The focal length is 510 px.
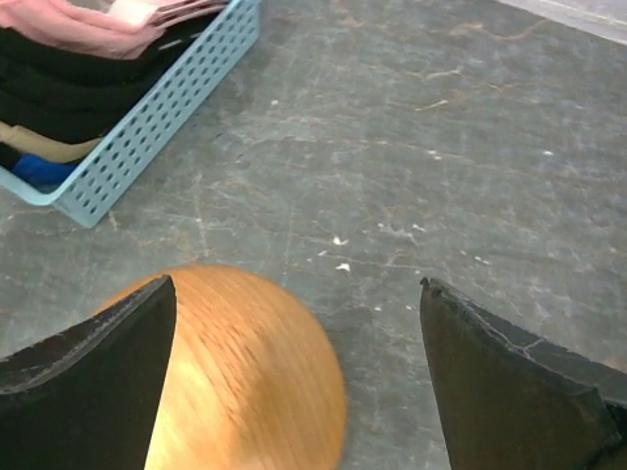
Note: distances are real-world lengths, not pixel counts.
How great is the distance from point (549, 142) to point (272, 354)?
1.332 ft

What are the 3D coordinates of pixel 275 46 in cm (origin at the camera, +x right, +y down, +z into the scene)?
(-4.0, -19.8, 53.7)

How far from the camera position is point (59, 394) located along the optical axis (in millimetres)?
78

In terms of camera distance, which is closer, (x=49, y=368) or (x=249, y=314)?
(x=49, y=368)

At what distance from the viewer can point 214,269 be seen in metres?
0.228

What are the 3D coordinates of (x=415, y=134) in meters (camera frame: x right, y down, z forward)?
(0.099, -0.098, 0.499)

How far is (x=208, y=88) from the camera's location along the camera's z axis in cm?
50.3

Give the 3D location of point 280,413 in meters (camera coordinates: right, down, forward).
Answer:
(-0.012, 0.067, 0.192)

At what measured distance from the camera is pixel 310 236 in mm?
460

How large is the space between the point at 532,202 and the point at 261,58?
0.304 meters

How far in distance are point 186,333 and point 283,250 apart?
0.848 feet

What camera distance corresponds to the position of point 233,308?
8.18 inches

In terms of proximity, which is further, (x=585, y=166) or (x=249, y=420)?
(x=585, y=166)

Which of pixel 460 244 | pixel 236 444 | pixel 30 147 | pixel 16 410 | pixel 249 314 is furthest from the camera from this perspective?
pixel 460 244

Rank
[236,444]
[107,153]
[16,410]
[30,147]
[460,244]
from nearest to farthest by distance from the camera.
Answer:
1. [16,410]
2. [236,444]
3. [30,147]
4. [107,153]
5. [460,244]

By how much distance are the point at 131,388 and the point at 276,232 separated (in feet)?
1.157

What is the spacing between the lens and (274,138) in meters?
0.497

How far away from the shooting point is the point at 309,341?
0.695 ft

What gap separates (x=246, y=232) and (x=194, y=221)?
49 mm

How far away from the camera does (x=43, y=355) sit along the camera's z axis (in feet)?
0.292

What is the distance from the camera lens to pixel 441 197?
1.556 ft

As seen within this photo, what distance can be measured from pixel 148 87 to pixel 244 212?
0.135 m
